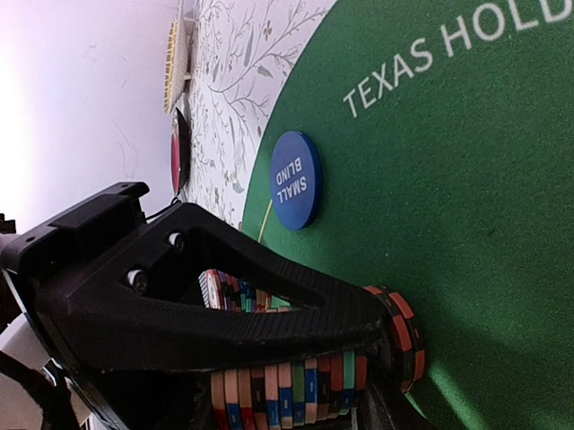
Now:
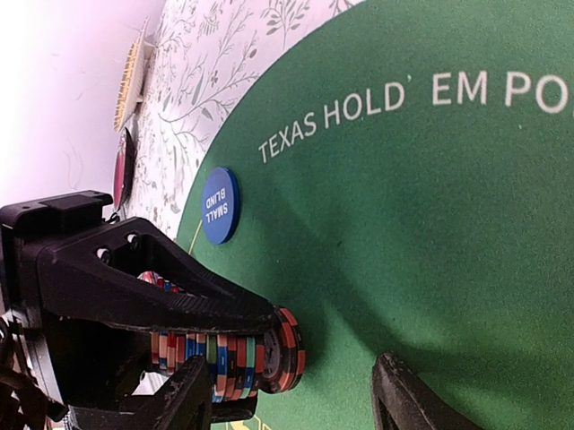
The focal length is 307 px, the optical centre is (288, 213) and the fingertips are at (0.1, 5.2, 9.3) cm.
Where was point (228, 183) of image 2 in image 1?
[304, 150]
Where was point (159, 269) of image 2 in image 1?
[220, 265]
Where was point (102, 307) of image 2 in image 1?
[147, 355]
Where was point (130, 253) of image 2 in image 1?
[177, 257]
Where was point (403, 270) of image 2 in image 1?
out of view
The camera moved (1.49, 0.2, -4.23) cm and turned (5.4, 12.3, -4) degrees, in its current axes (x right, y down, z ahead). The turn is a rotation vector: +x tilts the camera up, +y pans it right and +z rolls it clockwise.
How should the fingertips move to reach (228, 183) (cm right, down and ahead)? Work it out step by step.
Match in image 1: (304, 150)
Lens distortion: too large to triangulate
Depth ≈ 17.6 cm
Right of the camera = (x - centre x) · depth / focal length = (228 - 288) · 17.6 / 307 = -3.4 cm
Down from the camera = (y - centre y) · depth / focal length = (183 - 213) · 17.6 / 307 = -1.7 cm
Offset = (right, down, depth) - fingertips = (-3.4, -1.7, 17.6) - (0.1, 5.2, 9.3) = (-3.5, -6.9, 8.3) cm
Between the fingers? no
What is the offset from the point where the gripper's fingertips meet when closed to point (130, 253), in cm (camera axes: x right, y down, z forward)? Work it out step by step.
Match in image 1: (177, 257)
Lens distortion: too large to triangulate
Depth ≈ 11.2 cm
Right of the camera ≈ -6.4 cm
Down from the camera ≈ 1.6 cm
Offset = (right, down, depth) - fingertips = (-6.4, 1.6, 11.2) - (0.1, 5.2, 9.3) = (-6.5, -3.6, 1.9) cm
Between the fingers? no
